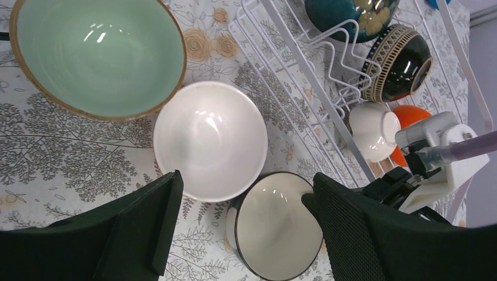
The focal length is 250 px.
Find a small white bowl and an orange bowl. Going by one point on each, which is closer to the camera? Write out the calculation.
Small white bowl: at (373, 121), depth ≈ 36.3 cm
Orange bowl: at (409, 113), depth ≈ 41.9 cm
Depths: 36.3 < 41.9
Closer: small white bowl
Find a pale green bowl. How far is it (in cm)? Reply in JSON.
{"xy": [99, 48], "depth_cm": 23.5}
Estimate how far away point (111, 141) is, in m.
0.250
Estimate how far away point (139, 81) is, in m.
0.248
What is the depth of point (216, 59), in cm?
31.0
